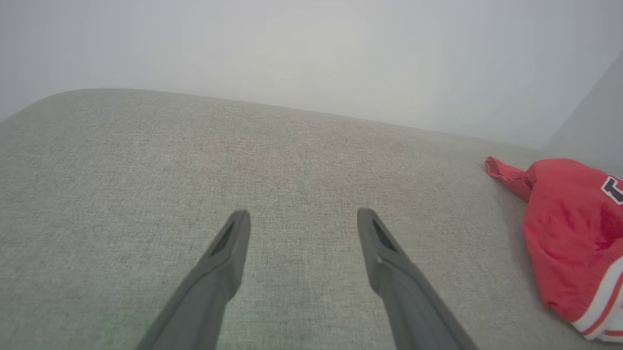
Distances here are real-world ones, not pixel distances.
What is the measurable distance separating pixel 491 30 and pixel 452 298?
19.26 inches

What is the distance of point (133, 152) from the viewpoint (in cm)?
22.0

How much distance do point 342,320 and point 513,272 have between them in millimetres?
130

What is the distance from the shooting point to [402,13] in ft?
1.340

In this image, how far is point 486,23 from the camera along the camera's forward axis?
444 millimetres

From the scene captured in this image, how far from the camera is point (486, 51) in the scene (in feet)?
1.565

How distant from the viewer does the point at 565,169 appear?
0.254 metres

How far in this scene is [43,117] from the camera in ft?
0.807

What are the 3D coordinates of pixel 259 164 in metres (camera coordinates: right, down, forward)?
(-0.044, -0.009, 0.226)

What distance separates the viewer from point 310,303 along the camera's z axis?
0.150 m

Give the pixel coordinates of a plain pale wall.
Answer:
(287, 39)

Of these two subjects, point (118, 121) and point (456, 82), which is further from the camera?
point (456, 82)

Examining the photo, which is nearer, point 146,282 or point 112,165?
point 146,282

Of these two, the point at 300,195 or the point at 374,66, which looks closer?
the point at 300,195

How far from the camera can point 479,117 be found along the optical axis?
574 mm

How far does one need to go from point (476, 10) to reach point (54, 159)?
0.582m

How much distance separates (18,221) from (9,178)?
53 millimetres

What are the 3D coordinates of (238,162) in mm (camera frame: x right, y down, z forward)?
(-61, -10, 224)
